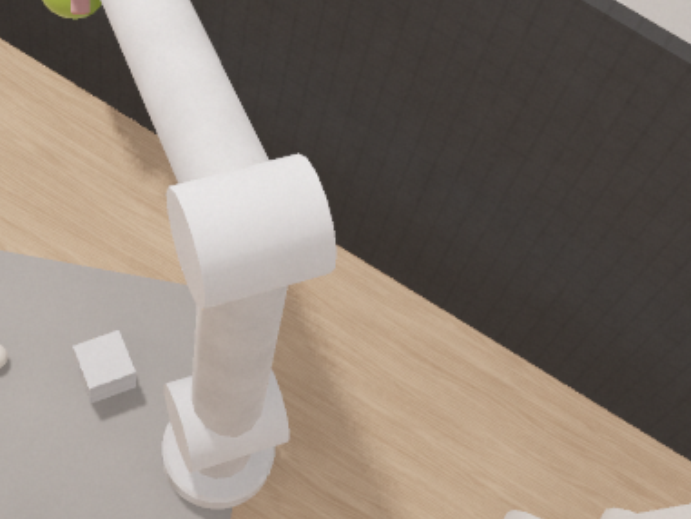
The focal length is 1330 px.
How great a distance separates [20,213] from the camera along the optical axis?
1531 mm

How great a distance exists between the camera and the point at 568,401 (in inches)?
60.39

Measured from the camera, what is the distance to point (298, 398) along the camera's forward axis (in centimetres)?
148.9

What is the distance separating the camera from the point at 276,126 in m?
1.745

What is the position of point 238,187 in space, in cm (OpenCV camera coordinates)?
(-7.5, -5.0, 93.7)

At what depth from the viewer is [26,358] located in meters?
1.462

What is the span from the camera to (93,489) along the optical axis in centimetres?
141.5

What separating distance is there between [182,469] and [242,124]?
518 millimetres

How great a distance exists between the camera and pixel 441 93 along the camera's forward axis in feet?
4.867

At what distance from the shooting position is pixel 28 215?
60.28 inches

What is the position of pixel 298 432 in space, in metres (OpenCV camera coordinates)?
(-0.052, 0.192, 1.473)

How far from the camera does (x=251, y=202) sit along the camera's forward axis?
3.053 ft

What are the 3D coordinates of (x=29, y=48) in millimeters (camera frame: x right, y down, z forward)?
(-460, -308, 1956)

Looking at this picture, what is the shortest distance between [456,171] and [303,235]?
686 millimetres
